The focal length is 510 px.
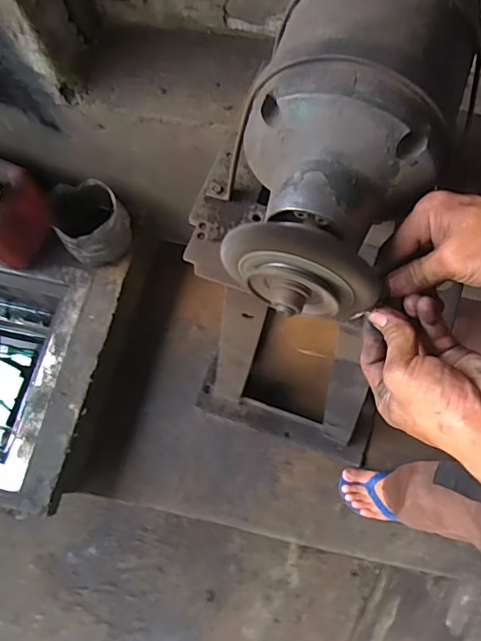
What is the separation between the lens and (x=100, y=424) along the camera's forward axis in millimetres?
1261

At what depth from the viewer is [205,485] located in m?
1.263

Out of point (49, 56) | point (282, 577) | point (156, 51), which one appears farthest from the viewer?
point (282, 577)

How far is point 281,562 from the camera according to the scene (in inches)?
77.36

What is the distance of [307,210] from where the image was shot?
1.189 feet

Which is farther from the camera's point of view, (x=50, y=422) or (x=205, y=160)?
(x=50, y=422)

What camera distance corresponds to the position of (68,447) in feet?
3.776

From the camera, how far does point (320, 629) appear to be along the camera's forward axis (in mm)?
1858

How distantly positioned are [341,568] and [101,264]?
145.6 centimetres

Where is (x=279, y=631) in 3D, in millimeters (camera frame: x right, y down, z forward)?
(145, 1154, 1883)

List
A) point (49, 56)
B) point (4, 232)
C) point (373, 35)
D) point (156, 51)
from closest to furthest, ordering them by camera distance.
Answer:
1. point (373, 35)
2. point (49, 56)
3. point (156, 51)
4. point (4, 232)

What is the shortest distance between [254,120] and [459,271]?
0.622 ft

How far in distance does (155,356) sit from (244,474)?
15.25 inches

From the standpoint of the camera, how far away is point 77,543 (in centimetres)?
200.6

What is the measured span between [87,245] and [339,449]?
0.772 meters

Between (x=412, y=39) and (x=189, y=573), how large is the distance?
2.020 m

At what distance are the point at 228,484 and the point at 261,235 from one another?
1.031m

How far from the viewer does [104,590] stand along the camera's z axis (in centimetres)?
195.6

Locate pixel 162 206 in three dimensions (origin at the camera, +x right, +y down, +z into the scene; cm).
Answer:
(-19.5, -28.6, 127.4)

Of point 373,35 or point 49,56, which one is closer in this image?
point 373,35

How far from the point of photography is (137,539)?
1997 millimetres

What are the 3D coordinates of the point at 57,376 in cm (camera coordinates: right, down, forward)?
(-43.6, 13.4, 120.7)
